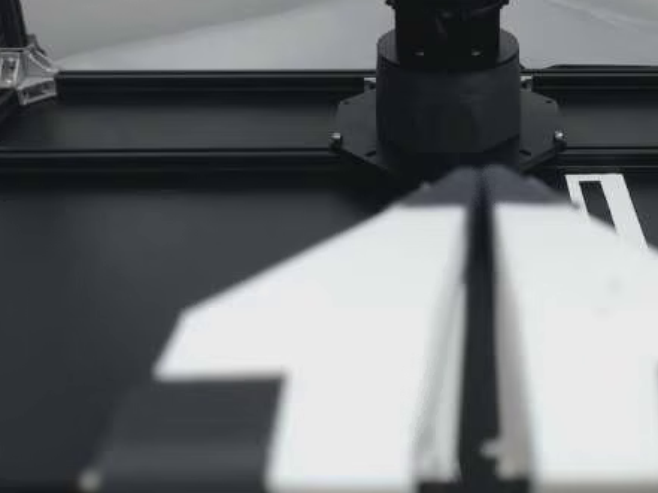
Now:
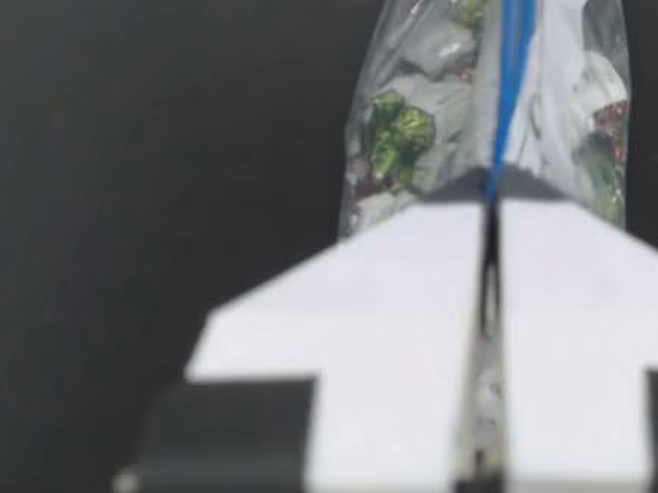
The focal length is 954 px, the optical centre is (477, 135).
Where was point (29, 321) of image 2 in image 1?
out of view
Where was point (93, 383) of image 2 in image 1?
out of view
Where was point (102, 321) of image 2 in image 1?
out of view
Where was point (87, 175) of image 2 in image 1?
out of view
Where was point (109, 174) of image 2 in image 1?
out of view
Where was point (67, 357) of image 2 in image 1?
out of view
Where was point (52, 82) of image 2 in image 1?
out of view
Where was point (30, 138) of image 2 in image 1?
out of view
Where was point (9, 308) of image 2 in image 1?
out of view
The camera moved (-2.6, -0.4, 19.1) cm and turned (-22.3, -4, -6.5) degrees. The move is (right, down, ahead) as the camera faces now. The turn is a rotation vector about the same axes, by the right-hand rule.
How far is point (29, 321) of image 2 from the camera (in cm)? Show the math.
In image 1: out of view, so can't triangulate
Depth ≈ 28.7 cm
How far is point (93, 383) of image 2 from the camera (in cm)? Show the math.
In image 1: out of view, so can't triangulate
Depth ≈ 27.7 cm
